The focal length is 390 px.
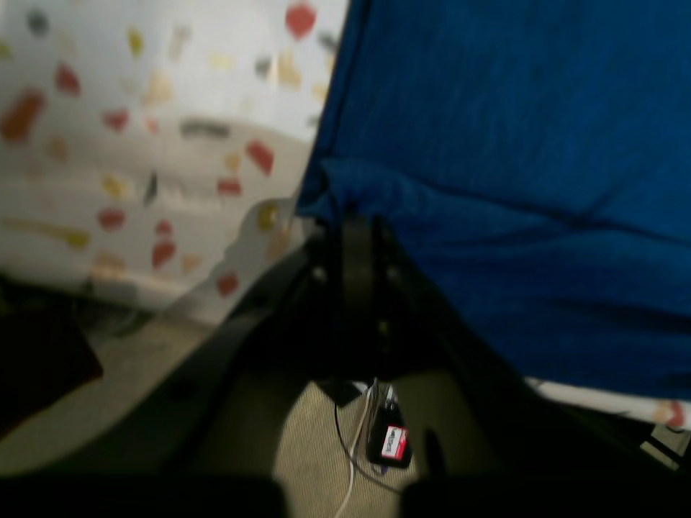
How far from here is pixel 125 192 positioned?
0.513 feet

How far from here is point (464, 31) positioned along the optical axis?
0.545 feet

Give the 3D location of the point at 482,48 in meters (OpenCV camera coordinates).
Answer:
(0.059, -0.091, 0.168)

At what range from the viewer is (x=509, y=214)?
169 millimetres

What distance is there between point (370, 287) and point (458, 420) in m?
0.043

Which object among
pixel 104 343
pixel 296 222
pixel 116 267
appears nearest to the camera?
pixel 116 267

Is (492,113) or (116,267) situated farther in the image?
(492,113)

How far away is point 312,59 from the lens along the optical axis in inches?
6.48

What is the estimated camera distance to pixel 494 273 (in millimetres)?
173

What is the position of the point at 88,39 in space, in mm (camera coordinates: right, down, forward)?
(-97, -83, 147)

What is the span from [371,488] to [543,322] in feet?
3.311

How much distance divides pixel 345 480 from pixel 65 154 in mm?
1055

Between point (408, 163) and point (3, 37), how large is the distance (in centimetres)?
15.7

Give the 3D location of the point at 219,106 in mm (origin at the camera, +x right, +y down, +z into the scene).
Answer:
(-52, -63, 161)

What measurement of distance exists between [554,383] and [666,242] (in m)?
0.085

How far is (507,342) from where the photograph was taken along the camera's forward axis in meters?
0.178

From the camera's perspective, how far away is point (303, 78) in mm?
165

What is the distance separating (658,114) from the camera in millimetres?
185

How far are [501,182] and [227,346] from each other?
14.7 cm

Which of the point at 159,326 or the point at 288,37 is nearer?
the point at 288,37

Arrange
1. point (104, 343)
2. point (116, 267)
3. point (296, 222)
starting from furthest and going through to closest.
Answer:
point (104, 343)
point (296, 222)
point (116, 267)

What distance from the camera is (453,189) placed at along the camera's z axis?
0.554 feet
